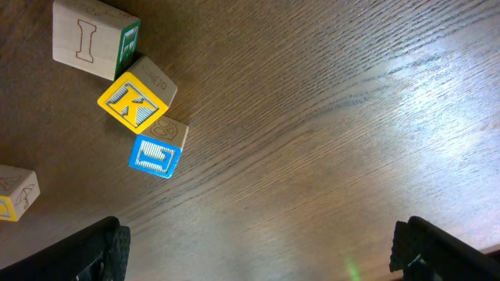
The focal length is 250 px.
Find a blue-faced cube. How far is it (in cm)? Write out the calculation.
Pixel: (157, 151)
Edges: (149, 173), (168, 118)
Apparent span = sqrt((168 - 149)^2 + (173 - 118)^2) = 58 px
Real span ≈ 4.1 cm
Depth = focal length * real span / apparent span = 250 * 4.1 / 58 = 17.7 cm
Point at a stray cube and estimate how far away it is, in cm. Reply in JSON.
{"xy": [94, 30], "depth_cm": 12.2}
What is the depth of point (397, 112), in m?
0.194
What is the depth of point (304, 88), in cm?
17.9
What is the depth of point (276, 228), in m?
0.273
